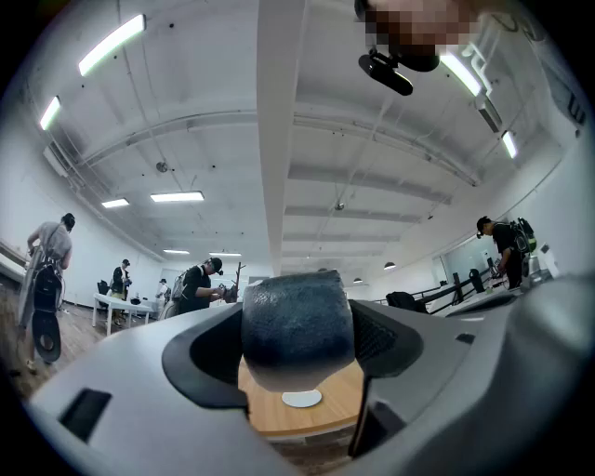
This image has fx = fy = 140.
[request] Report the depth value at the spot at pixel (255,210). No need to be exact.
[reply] 13 ft
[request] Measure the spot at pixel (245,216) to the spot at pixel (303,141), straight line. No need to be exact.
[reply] 9 ft
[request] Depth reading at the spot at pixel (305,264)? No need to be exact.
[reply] 24 ft
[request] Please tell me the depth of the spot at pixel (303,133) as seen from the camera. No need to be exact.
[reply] 7 ft
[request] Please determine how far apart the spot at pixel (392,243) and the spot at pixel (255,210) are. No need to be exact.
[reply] 22 ft
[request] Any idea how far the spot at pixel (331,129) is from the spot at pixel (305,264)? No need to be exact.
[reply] 21 ft
